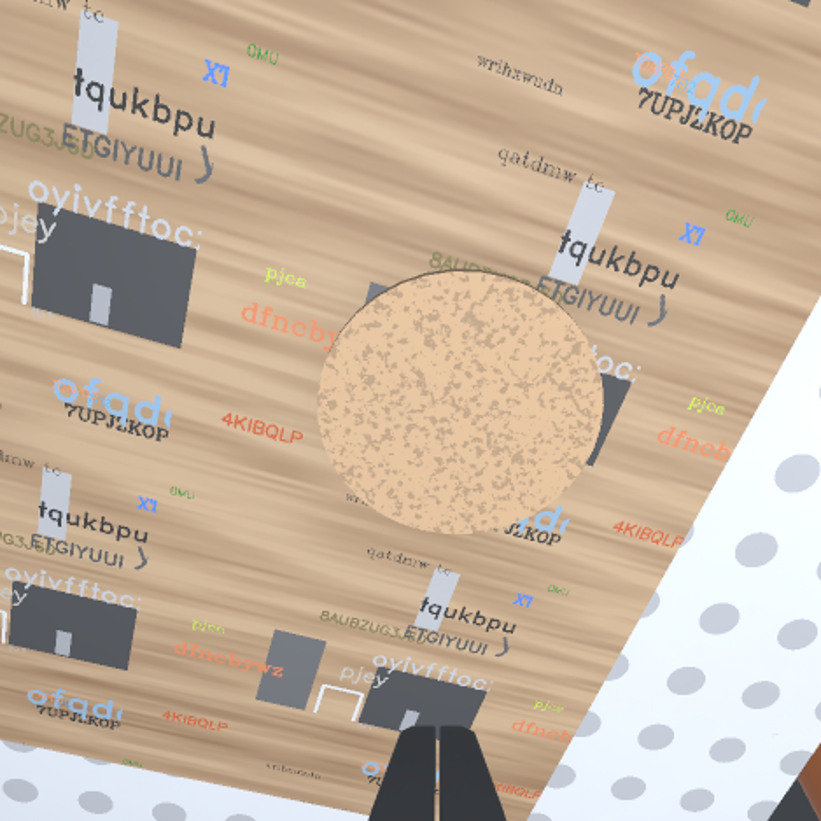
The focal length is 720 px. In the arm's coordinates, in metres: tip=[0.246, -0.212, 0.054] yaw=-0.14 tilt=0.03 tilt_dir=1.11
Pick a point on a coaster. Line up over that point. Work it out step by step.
Coaster: pixel (459, 401)
Going straight down, the gripper lands at: (433, 400)
Gap right in the image ~ 0.009 m
Gap up in the image ~ 0.000 m
Image right, in the arm's axes = (cos(yaw), sin(yaw)) = (cos(-0.14), sin(-0.14)) = (0.990, -0.140)
Image up, in the arm's axes = (-sin(yaw), cos(yaw)) = (0.140, 0.990)
Move = gap right * image right + gap up * image up = 0.009 * (0.990, -0.140) + 0.000 * (0.140, 0.990) = (0.009, -0.001) m
New position = tip + move = (0.246, -0.212) + (0.009, -0.001) = (0.255, -0.213) m
Distance to move = sqrt(0.009**2 + (-0.001)**2) = 0.009 m
Lined up before the move (within 0.02 m)? 0.009 < 0.02, so yes
